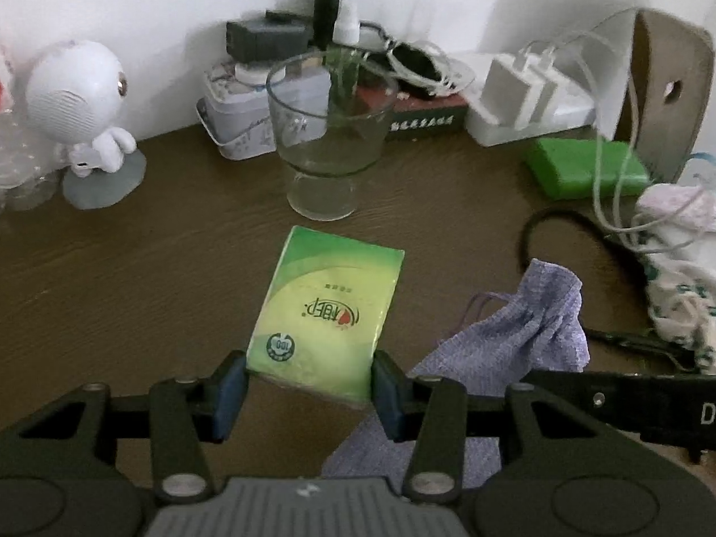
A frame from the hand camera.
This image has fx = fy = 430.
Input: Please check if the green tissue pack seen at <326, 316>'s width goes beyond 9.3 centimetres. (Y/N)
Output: N
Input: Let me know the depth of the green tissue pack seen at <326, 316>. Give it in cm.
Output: 15.6
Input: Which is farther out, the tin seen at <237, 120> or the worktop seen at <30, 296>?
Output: tin
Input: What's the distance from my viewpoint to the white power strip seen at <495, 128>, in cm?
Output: 37.6
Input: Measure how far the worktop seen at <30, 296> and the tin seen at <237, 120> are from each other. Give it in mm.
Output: 220
